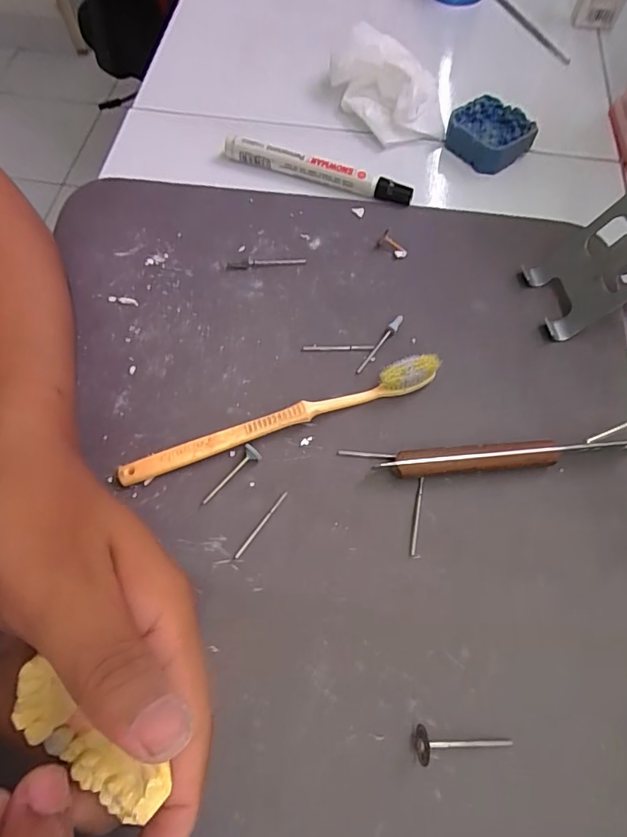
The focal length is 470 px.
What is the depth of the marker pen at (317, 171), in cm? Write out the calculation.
Edge pixels: (224, 145), (412, 197)
Actual size across the view: about 14.5 cm
Apparent size = sqrt((412 - 224)^2 + (197 - 145)^2) = 195 px
Depth = focal length * actual size / apparent size = 470 * 14.5 / 195 = 34.9 cm
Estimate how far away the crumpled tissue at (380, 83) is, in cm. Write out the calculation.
Edge pixels: (341, 49), (442, 139)
Actual size across the view: about 10.8 cm
Apparent size = sqrt((442 - 341)^2 + (139 - 49)^2) = 135 px
Depth = focal length * actual size / apparent size = 470 * 10.8 / 135 = 37.6 cm
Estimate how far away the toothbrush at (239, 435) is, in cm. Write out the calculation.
Edge pixels: (118, 485), (439, 363)
Actual size across the view: about 19.2 cm
Apparent size = sqrt((439 - 118)^2 + (485 - 363)^2) = 343 px
Depth = focal length * actual size / apparent size = 470 * 19.2 / 343 = 26.3 cm
